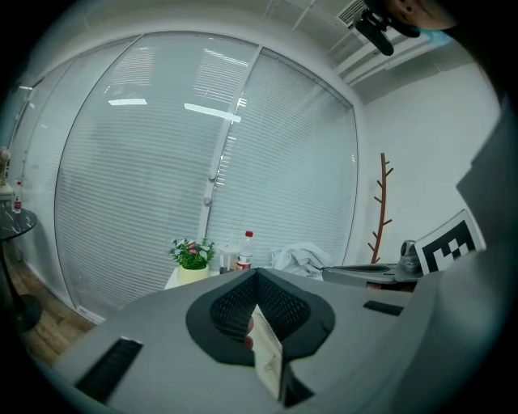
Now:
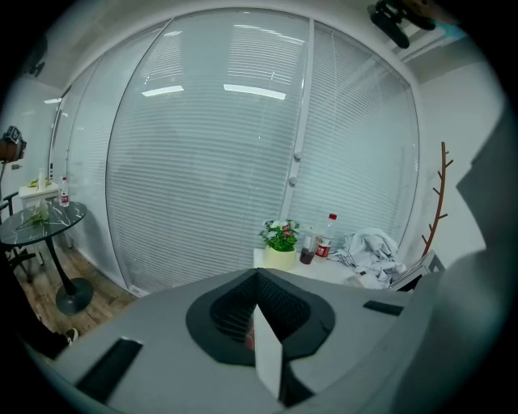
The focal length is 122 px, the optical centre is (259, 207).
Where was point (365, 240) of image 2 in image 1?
[292, 255]
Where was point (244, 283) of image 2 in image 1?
on the gripper
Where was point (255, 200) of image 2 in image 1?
[174, 219]
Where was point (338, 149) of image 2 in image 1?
[258, 168]
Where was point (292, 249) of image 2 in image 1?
[204, 267]
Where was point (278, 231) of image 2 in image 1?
[182, 249]
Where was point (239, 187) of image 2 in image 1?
[159, 208]
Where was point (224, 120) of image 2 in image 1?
[151, 144]
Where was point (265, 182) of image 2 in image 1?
[182, 202]
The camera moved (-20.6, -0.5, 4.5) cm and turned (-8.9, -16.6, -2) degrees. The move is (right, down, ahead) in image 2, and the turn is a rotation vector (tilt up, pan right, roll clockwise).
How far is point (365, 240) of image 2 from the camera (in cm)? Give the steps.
In image 1: (292, 255)
Lens distortion: too large to triangulate
Depth by eye ~ 47.8 cm
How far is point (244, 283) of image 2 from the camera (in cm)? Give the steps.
In image 1: it moves with the camera, so can't triangulate
Depth by eye ~ 8.1 cm
